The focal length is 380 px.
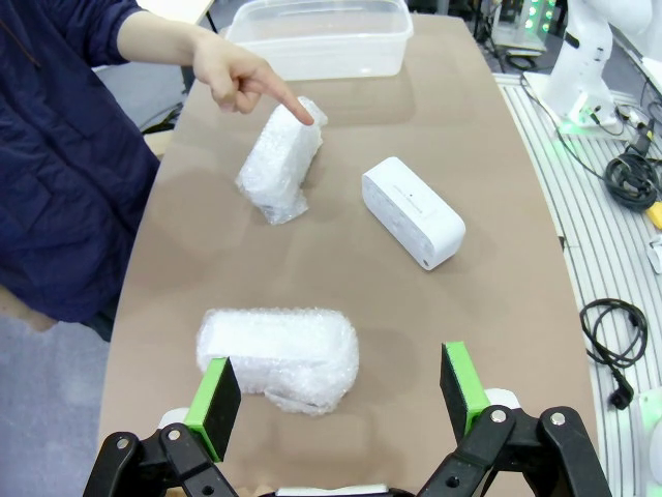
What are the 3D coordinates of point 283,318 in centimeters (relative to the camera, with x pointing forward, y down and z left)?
(34.8, 5.9, 4.8)

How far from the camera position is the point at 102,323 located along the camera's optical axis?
24.07 inches

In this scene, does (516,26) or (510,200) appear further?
(516,26)

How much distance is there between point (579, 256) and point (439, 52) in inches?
19.34

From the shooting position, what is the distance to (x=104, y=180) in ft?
1.62

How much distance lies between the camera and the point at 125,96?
7.114 feet

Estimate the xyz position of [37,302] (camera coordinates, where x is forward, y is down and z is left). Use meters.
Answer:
(0.458, 0.075, 0.468)

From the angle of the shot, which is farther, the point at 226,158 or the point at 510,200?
the point at 226,158

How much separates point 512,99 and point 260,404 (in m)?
0.86

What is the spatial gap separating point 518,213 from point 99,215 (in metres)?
0.61

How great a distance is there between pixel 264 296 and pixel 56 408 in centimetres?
152.8

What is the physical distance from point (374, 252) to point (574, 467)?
1.319 ft

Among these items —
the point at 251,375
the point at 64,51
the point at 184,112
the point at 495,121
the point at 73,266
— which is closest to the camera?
the point at 251,375

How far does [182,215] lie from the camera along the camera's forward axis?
50.9cm

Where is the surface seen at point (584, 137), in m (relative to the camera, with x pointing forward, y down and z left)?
(0.732, -0.282, -0.598)

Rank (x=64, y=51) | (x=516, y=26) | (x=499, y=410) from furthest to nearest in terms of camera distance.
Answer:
(x=516, y=26)
(x=64, y=51)
(x=499, y=410)

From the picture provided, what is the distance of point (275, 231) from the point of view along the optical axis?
1.597ft

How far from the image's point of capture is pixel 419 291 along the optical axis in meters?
0.44

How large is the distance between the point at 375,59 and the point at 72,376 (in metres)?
1.66

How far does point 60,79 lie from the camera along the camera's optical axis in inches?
15.03

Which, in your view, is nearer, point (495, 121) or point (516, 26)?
point (495, 121)

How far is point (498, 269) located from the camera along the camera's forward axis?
0.44m

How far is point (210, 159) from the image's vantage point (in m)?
0.56
